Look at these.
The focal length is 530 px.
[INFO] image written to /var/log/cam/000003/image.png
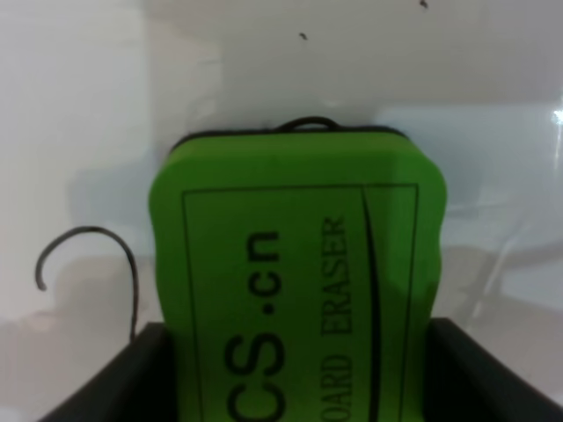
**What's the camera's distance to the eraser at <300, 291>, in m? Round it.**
0.11 meters

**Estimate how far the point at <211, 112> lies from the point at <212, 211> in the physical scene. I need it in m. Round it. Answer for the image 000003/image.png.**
0.04 meters

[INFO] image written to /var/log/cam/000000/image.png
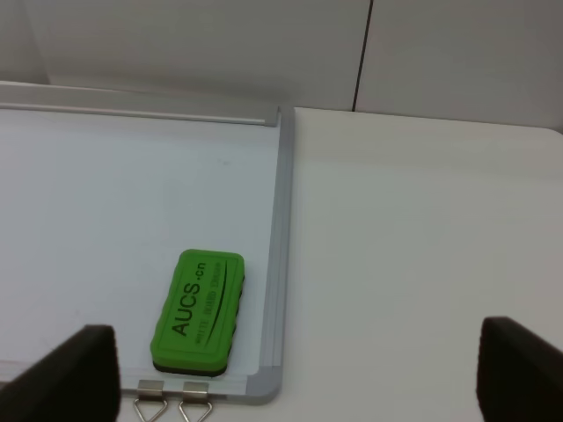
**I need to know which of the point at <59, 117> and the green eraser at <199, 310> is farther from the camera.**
The point at <59, 117>

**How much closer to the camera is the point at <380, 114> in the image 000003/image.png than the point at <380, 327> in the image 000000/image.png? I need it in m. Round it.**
0.33 meters

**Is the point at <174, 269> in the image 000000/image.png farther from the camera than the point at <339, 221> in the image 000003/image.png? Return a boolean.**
True

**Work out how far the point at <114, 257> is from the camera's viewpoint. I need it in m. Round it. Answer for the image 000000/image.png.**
0.49 meters

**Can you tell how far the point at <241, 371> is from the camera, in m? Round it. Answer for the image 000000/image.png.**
0.42 meters

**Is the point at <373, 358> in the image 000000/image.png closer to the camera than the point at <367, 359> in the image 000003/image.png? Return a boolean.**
False

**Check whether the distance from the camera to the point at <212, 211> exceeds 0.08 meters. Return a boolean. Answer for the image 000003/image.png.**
True

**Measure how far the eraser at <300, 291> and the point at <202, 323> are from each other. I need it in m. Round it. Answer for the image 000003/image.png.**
0.02 meters

